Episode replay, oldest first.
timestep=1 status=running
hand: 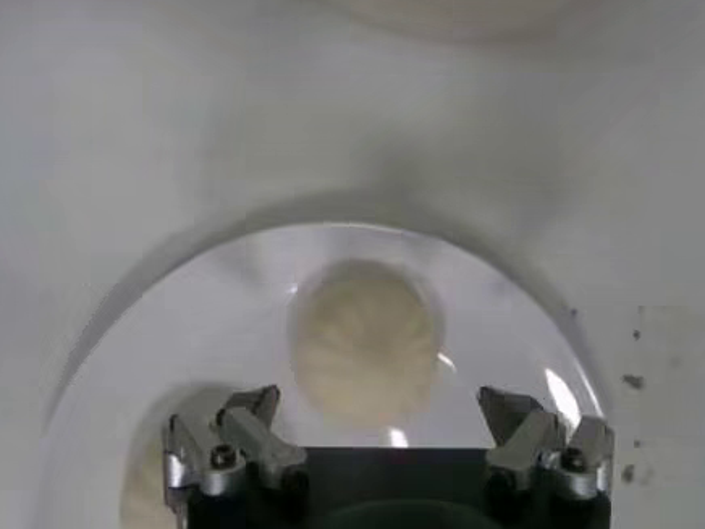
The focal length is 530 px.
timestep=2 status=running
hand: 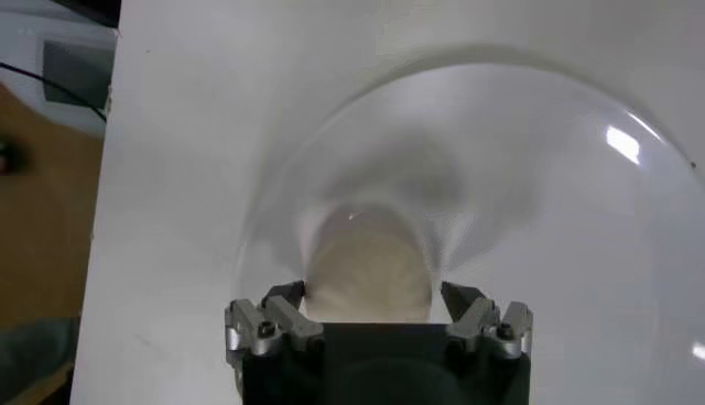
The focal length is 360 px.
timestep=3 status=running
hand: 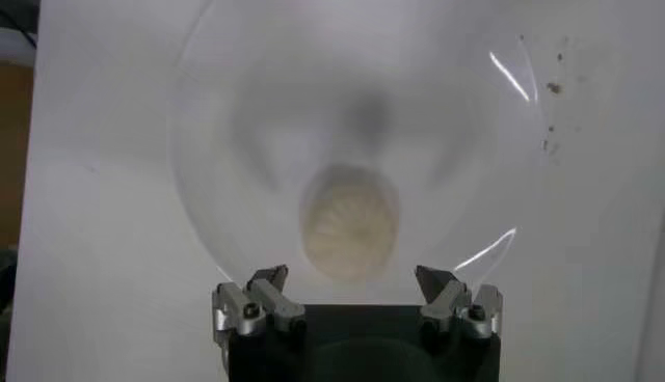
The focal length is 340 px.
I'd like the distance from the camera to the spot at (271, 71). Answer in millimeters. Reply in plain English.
The spot at (271, 71) sits about 284 mm away.
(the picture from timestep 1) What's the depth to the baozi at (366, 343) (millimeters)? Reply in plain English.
Estimated at 306 mm.
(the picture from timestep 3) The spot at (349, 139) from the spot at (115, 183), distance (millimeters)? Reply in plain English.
Approximately 198 mm.
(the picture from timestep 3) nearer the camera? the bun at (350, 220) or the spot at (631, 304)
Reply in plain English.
Looks like the bun at (350, 220).
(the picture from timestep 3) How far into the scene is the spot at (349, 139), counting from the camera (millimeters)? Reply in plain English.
Estimated at 301 mm.
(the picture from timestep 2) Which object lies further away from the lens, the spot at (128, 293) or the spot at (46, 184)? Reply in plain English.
The spot at (46, 184) is the farther one.
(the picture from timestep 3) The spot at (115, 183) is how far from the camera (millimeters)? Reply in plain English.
I'd estimate 277 mm.
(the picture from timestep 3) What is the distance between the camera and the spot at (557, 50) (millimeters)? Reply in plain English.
I'd estimate 324 mm.
